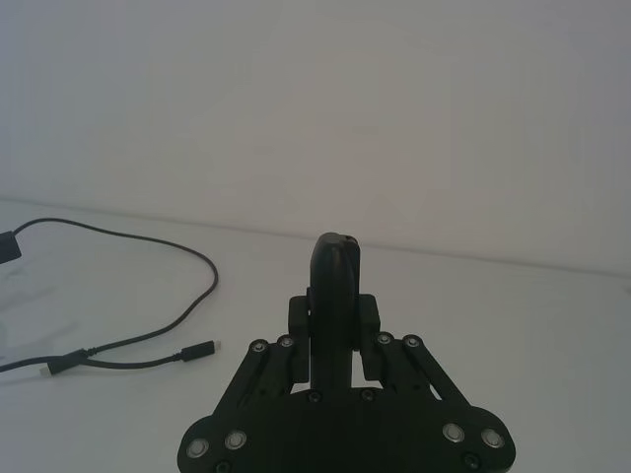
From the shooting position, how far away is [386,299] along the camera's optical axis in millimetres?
545

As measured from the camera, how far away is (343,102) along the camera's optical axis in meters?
0.554

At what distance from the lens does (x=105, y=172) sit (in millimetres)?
639

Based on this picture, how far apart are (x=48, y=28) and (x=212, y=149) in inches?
10.43

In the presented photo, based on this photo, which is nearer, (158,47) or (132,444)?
(132,444)

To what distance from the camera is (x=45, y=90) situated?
22.59 inches

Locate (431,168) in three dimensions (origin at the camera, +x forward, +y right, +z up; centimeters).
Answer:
(59.3, 18.1, 10.5)

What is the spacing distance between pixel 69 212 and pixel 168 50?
0.340 m

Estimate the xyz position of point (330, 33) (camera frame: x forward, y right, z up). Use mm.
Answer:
(510, 23, 270)

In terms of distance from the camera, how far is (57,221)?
0.623 metres

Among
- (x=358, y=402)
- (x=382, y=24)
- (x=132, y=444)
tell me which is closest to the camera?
(x=358, y=402)

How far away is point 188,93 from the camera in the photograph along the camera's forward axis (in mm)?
556

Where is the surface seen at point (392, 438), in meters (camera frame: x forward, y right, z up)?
(0.102, 0.021, -0.054)

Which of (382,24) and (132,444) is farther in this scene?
(382,24)

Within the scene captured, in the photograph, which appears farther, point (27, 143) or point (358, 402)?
point (27, 143)

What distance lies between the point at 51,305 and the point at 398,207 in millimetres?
508

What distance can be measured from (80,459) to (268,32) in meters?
0.521

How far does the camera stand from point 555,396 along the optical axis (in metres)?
0.420

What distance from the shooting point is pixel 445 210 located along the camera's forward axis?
2.045 ft

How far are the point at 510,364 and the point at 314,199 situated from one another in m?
0.357

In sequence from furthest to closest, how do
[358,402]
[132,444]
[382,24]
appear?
[382,24], [132,444], [358,402]

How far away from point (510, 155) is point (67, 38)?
65.0 cm

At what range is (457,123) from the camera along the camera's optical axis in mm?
558
